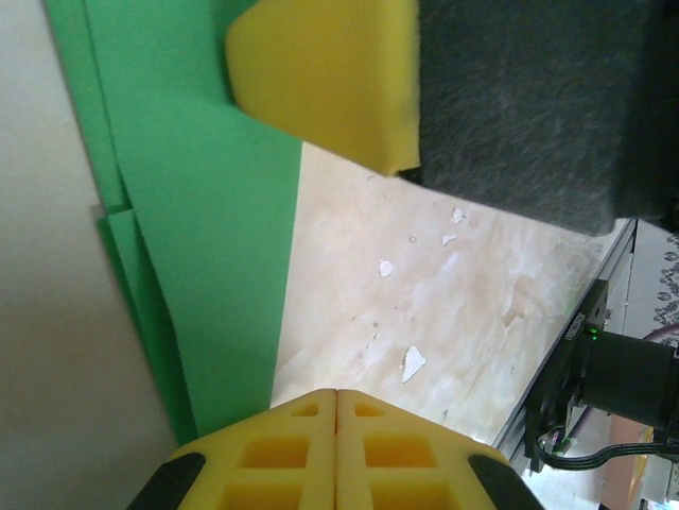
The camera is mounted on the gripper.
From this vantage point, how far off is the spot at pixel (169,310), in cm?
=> 8 centimeters
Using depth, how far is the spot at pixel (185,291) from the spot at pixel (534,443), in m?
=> 0.29 meters
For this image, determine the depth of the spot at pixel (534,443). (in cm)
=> 28 centimeters
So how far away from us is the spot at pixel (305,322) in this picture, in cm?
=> 10 centimeters
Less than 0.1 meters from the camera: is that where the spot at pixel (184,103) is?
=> Yes
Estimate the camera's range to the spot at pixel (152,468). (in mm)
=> 79 millimeters
